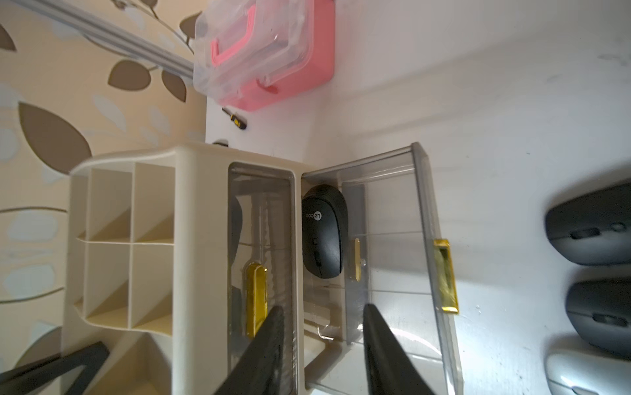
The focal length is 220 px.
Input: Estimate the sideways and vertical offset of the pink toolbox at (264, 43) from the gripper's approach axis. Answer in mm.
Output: 79 mm to the left, 126 mm up
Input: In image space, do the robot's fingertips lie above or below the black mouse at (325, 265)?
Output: below
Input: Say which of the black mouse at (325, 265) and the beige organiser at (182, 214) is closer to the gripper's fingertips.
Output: the beige organiser
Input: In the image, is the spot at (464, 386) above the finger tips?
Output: no
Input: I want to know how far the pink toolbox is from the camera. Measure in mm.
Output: 308 mm
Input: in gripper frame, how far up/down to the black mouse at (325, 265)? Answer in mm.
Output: 83 mm down
